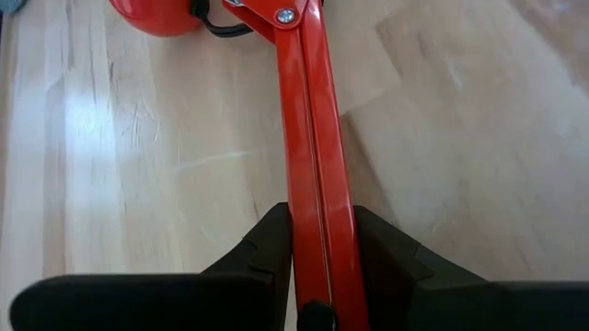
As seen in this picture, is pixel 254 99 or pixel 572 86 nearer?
pixel 572 86

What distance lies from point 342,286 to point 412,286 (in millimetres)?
26

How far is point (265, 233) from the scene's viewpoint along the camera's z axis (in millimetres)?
81

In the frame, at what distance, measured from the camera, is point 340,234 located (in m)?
0.087

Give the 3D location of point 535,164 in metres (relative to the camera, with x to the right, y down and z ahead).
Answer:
(0.077, -0.001, 0.095)

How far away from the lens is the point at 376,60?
0.420ft

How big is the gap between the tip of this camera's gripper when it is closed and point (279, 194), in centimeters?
3.3

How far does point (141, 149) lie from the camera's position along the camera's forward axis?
0.618ft

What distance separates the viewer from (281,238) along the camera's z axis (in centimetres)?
7.8

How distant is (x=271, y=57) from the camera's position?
0.158 meters

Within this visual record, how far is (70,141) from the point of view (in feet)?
0.754

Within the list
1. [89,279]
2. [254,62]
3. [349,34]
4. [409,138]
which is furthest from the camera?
[254,62]

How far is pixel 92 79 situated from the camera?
0.781 feet

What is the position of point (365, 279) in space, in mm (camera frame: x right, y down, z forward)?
(20, 32, 87)

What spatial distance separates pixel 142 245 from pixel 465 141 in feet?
0.562

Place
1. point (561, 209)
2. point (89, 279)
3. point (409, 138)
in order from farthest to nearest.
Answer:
point (409, 138), point (561, 209), point (89, 279)

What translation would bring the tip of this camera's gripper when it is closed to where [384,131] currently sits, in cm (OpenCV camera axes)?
(2.5, -3.4, 0.9)

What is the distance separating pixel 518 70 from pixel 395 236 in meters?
0.078

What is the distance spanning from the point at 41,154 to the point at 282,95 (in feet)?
0.824

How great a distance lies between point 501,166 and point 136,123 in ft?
0.664

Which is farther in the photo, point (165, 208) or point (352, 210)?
point (165, 208)

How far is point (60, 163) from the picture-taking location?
229 millimetres

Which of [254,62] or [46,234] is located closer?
[254,62]

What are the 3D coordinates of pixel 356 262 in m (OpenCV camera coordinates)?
(0.017, 0.027, 0.084)

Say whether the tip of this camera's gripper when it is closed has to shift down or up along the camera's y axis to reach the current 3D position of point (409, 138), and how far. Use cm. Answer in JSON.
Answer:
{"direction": "up", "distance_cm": 3.1}

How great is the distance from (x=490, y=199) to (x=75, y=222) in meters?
0.243

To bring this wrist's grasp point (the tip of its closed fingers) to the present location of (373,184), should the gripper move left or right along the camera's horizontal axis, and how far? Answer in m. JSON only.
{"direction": "right", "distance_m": 0.020}
